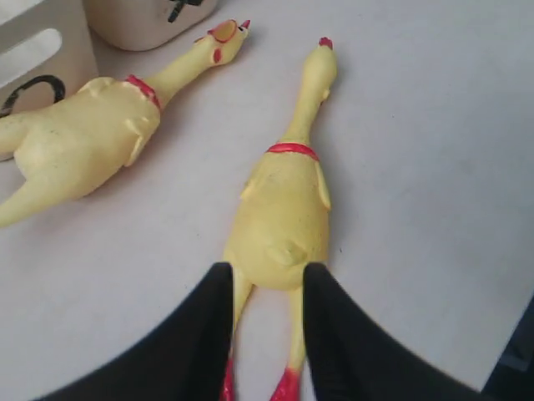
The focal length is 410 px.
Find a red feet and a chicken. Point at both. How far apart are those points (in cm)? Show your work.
Red feet: at (289, 380), depth ≈ 32.5 cm
Chicken: at (71, 144), depth ≈ 32.6 cm
Gap in the image plane ≈ 25.3 cm
Depth gap = 32.6 - 32.5 = 0.1 cm
Distance = √(gap in the image plane² + depth gap²) = √(25.3² + 0.1²) = 25.3 cm
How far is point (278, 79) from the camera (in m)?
0.479
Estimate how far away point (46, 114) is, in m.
0.336
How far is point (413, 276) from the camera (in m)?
0.387
